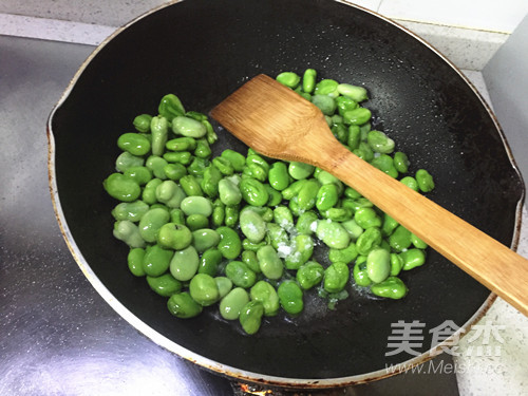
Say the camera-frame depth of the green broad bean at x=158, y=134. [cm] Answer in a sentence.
Along the camera's viewing axis, the green broad bean at x=158, y=134 is 35.4 cm out.
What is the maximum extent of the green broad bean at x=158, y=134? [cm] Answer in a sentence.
Along its longest axis, the green broad bean at x=158, y=134 measures 2.2 cm.
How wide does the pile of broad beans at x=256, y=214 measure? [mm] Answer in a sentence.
The width of the pile of broad beans at x=256, y=214 is 169 mm.
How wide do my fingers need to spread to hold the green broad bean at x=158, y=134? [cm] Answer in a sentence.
Side to side, the width of the green broad bean at x=158, y=134 is about 0.9 cm.
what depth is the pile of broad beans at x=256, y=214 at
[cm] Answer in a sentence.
The range from the camera to the pile of broad beans at x=256, y=214 is 34.7 cm.
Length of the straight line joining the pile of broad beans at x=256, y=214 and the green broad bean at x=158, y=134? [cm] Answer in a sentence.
The straight-line distance between the pile of broad beans at x=256, y=214 and the green broad bean at x=158, y=134 is 7.0 cm.
